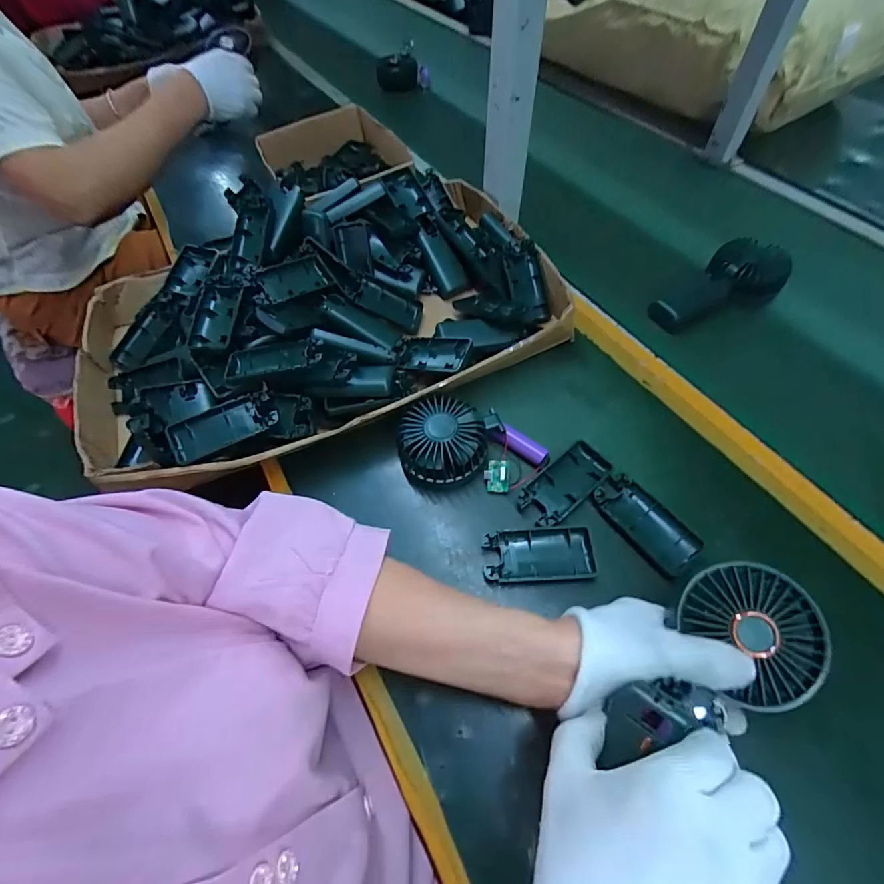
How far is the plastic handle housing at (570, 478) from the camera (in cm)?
41.4
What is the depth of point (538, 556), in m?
0.371
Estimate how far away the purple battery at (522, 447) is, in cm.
43.4
